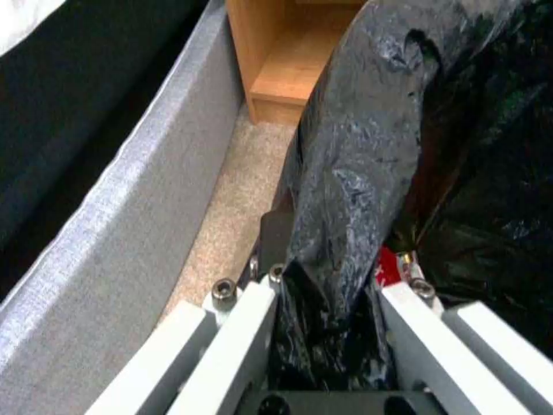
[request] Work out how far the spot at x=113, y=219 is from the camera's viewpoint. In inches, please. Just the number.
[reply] 13.5
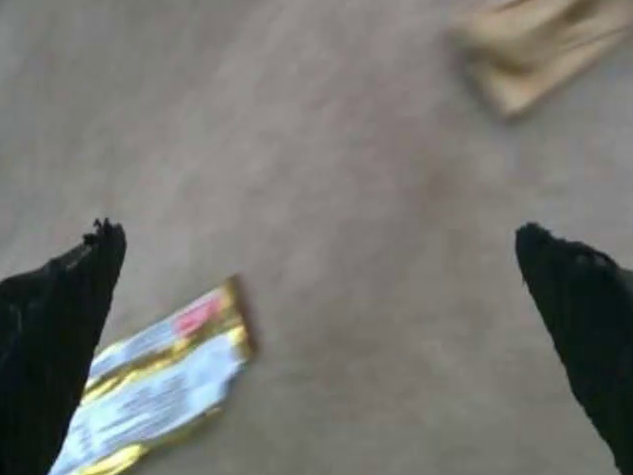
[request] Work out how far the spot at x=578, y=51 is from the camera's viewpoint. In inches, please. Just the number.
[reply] 14.7
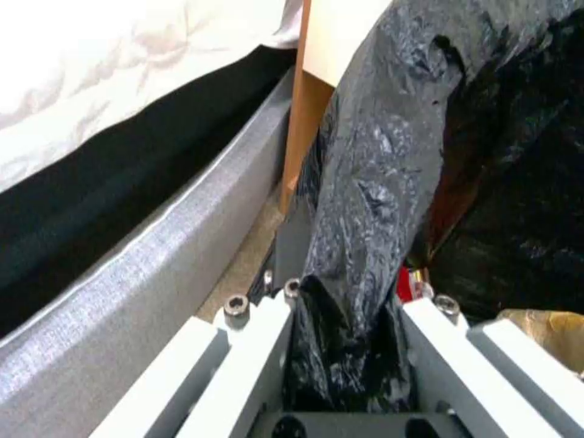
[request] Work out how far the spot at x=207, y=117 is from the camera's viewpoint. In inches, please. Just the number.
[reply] 17.5
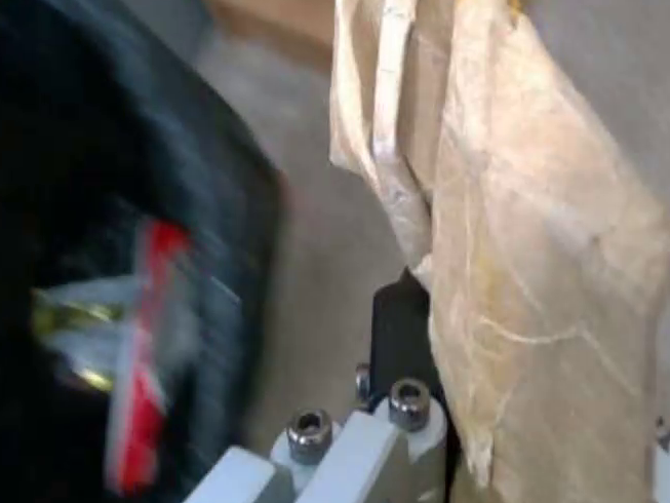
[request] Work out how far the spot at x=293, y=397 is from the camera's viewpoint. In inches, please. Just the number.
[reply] 19.7
